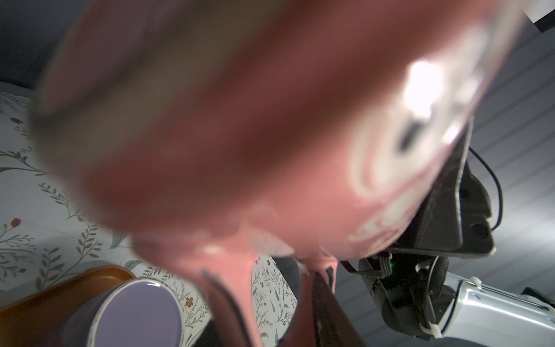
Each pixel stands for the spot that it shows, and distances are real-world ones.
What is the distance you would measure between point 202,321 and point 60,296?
0.576 ft

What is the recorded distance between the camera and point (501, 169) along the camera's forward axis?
1.746ft

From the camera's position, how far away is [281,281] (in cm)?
58.4

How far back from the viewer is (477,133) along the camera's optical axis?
21.28 inches

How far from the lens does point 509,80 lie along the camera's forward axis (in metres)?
0.523

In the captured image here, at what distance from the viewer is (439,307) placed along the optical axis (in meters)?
0.201

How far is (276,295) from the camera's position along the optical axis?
51.9 cm

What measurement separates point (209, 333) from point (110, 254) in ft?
0.841

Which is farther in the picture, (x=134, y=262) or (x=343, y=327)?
(x=134, y=262)

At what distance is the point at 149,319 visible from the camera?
0.156 meters

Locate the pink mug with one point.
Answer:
(240,120)

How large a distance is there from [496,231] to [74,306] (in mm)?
877

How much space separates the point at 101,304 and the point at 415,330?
0.890 ft

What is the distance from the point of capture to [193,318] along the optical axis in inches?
11.16

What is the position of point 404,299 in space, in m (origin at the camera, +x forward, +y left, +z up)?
(0.193, -0.126, -0.117)

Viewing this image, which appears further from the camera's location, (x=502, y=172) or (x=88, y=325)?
(x=502, y=172)

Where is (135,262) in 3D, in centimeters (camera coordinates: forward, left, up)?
(25.6, 18.8, -10.9)

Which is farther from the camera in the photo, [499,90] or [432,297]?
[499,90]
